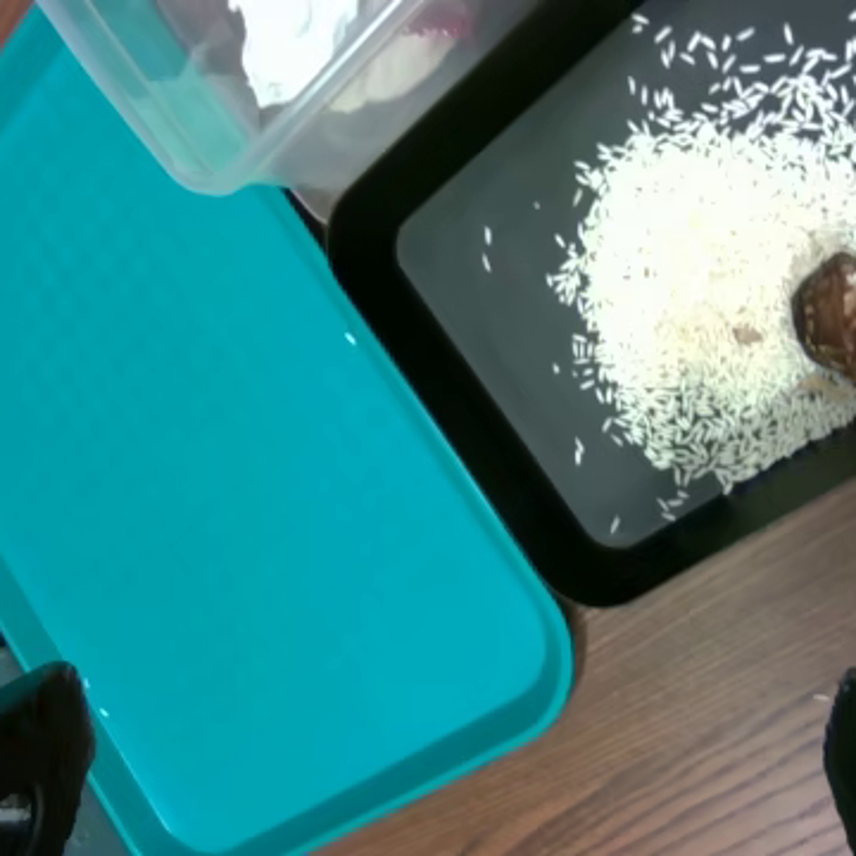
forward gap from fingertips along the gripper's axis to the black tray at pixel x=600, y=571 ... 19 cm.
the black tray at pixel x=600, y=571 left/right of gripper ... Right.
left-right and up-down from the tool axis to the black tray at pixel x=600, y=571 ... Right: 6 cm, then down: 11 cm.
